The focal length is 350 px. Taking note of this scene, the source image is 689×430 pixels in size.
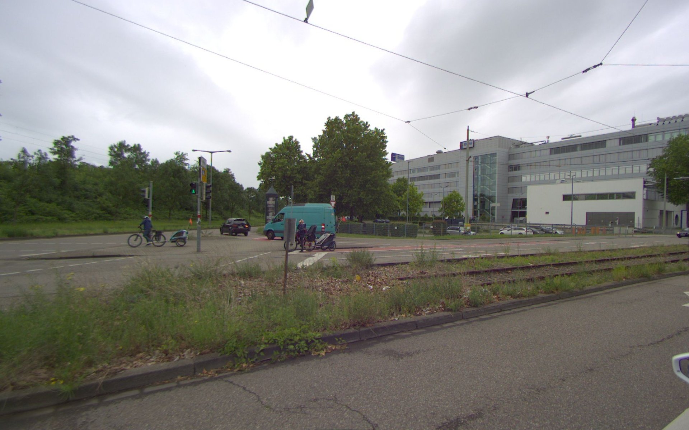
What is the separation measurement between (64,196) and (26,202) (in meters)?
5.80

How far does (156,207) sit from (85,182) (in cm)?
1514

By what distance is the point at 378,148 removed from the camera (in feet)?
151

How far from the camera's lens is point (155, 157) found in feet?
228

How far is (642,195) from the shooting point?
71.3 metres

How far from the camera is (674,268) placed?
11.4 m

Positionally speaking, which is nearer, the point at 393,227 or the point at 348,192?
the point at 393,227

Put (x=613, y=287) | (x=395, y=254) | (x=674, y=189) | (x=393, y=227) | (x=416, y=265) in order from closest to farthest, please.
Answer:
(x=613, y=287) < (x=416, y=265) < (x=395, y=254) < (x=393, y=227) < (x=674, y=189)

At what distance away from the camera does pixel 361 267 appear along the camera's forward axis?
9187 millimetres

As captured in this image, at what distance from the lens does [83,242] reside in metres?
18.8

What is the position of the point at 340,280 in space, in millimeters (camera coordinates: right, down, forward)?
(-160, 1417, 8277)

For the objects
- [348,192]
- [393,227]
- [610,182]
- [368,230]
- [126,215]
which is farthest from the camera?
[610,182]

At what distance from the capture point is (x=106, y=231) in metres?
27.0

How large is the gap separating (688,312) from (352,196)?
39.6 meters

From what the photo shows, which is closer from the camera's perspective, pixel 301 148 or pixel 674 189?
pixel 301 148

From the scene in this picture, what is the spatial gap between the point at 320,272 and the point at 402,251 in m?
8.32

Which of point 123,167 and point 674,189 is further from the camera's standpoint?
point 674,189

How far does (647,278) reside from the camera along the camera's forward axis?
9705 millimetres

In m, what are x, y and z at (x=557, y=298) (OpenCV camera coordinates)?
(4.29, 1.59, 7.20)

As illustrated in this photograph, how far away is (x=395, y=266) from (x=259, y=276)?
440 centimetres

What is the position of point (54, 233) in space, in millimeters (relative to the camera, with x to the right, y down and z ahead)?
(-18625, 972, 22436)

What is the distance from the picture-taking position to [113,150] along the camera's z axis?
6067cm

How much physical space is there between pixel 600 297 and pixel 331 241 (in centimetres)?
1248
